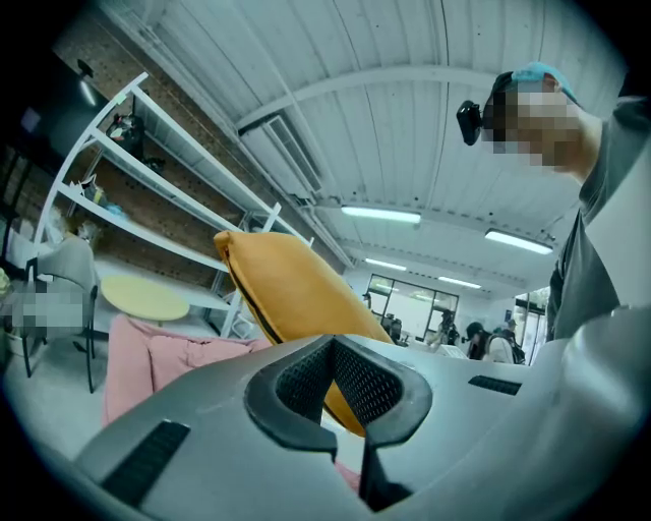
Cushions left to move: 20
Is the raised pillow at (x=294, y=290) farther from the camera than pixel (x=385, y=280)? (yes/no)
No

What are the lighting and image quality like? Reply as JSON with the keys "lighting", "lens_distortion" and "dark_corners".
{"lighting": "bright indoor ceiling lights", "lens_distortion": true, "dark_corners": true}

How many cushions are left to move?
There are 20 cushions left to move.

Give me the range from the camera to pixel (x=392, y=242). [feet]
12.8 ft

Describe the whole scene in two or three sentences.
A gripper in the foreground points toward a mustard-yellow cushion, with pink fabric behind it, in a large room with a white ribbed ceiling. A person wearing a cap and a device on the head stands at the right, with the face pixelated. White shelves stand against a brick wall on the left, near a grey chair and a round yellowish table, and other people are in the background.

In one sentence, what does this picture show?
It shows a wide-angle view past a grey gripper toward a yellow cushion in a large indoor room, with a person leaning in at the right.

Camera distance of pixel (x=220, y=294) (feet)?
6.5 ft

